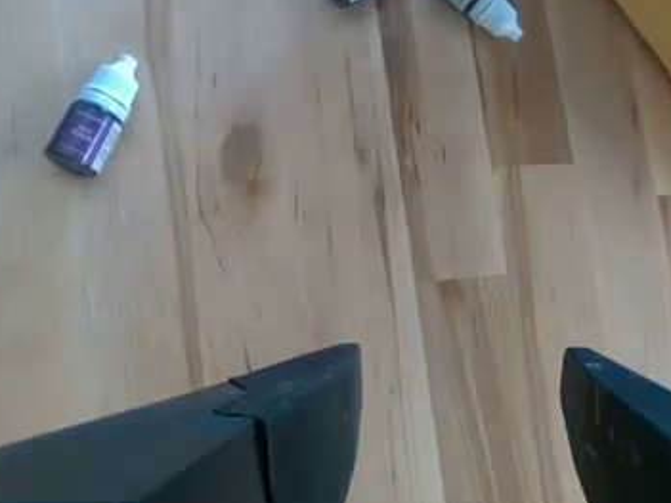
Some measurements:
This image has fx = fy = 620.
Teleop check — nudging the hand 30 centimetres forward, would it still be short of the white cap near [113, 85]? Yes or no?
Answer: No
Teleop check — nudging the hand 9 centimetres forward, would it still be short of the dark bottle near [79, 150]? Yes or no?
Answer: Yes
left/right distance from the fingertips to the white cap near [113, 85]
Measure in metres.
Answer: Left 0.121 metres
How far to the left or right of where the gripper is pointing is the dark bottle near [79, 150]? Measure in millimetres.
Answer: Left 128 millimetres
